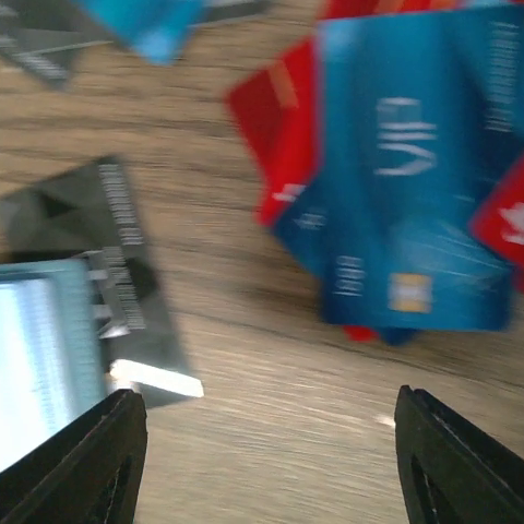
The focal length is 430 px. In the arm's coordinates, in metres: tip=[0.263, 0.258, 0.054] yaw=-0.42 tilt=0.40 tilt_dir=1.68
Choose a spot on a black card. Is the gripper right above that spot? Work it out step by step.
Black card: at (76, 213)
Going straight down, the gripper lands at: (296, 360)
Error right in the picture ≈ -0.075 m
Error up in the picture ≈ 0.047 m
Picture right, in the arm's axes = (cos(yaw), sin(yaw)) = (cos(-0.42), sin(-0.42)) = (0.913, -0.408)
Picture up, in the arm's axes = (-sin(yaw), cos(yaw)) = (0.408, 0.913)
Move = error right · picture right + error up · picture up = -0.075 · (0.913, -0.408) + 0.047 · (0.408, 0.913) = (-0.049, 0.074) m
New position = tip + move = (0.263, 0.258) + (-0.049, 0.074) = (0.214, 0.332) m
Length of the move = √((-0.049)² + 0.074²) = 0.089 m
Lined up (within 0.02 m)? 0.089 ≥ 0.02, so no
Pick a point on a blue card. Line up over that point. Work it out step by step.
Blue card: at (154, 27)
Going straight down, the gripper lands at: (296, 360)
Error right in the picture ≈ -0.042 m
Error up in the picture ≈ 0.101 m
Picture right, in the arm's axes = (cos(yaw), sin(yaw)) = (cos(-0.42), sin(-0.42)) = (0.913, -0.408)
Picture up, in the arm's axes = (-sin(yaw), cos(yaw)) = (0.408, 0.913)
Move = error right · picture right + error up · picture up = -0.042 · (0.913, -0.408) + 0.101 · (0.408, 0.913) = (0.003, 0.109) m
New position = tip + move = (0.263, 0.258) + (0.003, 0.109) = (0.266, 0.367) m
Length of the move = √(0.003² + 0.109²) = 0.109 m
Lined up before moving (within 0.02 m)? 0.109 ≥ 0.02, so no
